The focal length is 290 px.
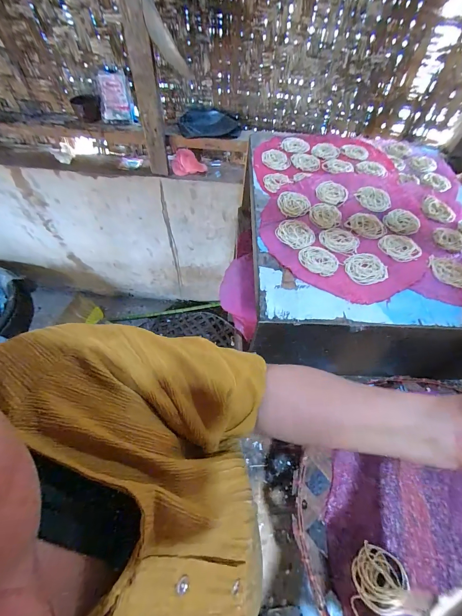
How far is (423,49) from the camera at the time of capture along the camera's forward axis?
31.76 inches

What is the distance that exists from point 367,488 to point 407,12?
3.688 ft

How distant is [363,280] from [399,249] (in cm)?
11.5

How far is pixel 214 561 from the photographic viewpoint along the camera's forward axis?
0.236 m

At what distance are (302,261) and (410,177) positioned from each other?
41.0cm

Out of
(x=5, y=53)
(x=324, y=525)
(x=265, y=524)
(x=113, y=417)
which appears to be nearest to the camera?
(x=113, y=417)

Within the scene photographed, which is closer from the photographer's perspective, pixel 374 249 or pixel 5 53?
pixel 374 249

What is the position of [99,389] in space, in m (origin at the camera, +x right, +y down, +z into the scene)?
(-0.094, 0.058, 0.204)

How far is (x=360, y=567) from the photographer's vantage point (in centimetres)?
32.6

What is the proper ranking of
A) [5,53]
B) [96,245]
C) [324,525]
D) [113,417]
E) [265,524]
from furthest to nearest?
[96,245], [5,53], [265,524], [324,525], [113,417]

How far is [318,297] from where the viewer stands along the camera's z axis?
0.494 m

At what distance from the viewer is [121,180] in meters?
1.024

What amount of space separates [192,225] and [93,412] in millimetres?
1082

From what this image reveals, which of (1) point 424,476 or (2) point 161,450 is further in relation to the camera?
(1) point 424,476

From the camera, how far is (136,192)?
1047 millimetres

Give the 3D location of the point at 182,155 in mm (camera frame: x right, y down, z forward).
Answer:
(-172, -544, 1019)

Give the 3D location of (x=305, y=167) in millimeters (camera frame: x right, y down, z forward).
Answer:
(184, -350, 709)

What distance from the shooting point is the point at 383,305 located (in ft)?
1.619

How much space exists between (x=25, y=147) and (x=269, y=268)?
105.9 cm

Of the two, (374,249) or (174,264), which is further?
(174,264)

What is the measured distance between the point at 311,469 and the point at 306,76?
1.082m

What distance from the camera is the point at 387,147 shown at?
794mm

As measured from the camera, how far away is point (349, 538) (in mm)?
342
